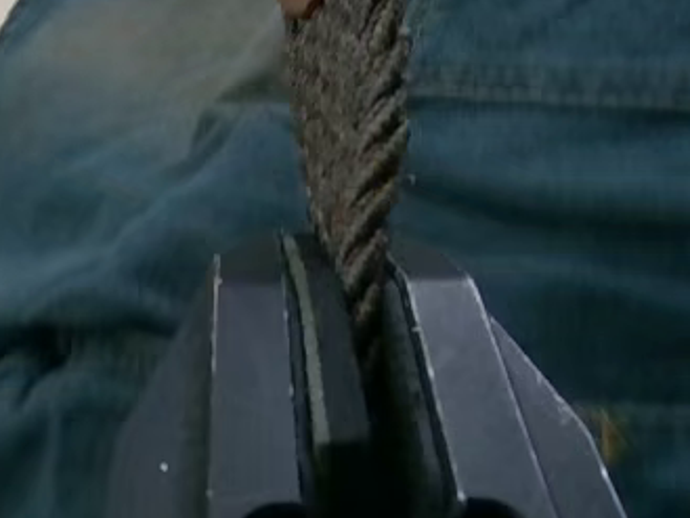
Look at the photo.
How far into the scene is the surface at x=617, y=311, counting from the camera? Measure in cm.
Approx. 16.7 cm.
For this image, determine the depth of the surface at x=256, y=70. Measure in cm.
Approx. 25.6 cm.
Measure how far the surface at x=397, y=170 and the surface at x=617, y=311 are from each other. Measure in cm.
Approx. 10.6 cm.
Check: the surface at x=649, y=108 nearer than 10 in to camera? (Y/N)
Y.
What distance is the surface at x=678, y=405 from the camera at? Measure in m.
Approx. 0.154 m.
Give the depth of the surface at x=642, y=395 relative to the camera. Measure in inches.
Approx. 6.2 in.
